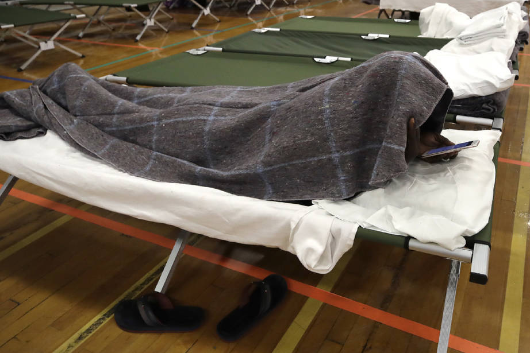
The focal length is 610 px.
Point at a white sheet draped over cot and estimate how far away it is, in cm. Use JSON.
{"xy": [262, 214], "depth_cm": 159.8}
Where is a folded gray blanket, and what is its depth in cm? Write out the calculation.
Position in the image: (481, 105)
Opposite edges: (448, 109), (507, 101)
Size in the image = √((507 - 448)² + (109 - 101)²) = 60 px
Physical size ≈ 20.9 cm
Distance from the camera = focal length · physical size / size in the image = 610 · 20.9 / 60 = 212.5 cm
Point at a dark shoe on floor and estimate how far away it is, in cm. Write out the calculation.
Position in the image: (157, 315)
Opposite edges: (115, 313), (204, 317)
Size in the image = √((204 - 115)² + (317 - 313)²) = 89 px
Physical size ≈ 25.6 cm
Distance from the camera = focal length · physical size / size in the image = 610 · 25.6 / 89 = 175.5 cm
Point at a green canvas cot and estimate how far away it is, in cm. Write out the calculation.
Position in the image: (324, 45)
Opposite edges: (206, 48), (444, 45)
Size in the image = √((444 - 206)² + (48 - 45)²) = 238 px
Physical size ≈ 127.1 cm
Distance from the camera = focal length · physical size / size in the image = 610 · 127.1 / 238 = 325.8 cm
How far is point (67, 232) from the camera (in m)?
2.174
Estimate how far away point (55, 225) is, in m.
2.218
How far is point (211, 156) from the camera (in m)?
1.791
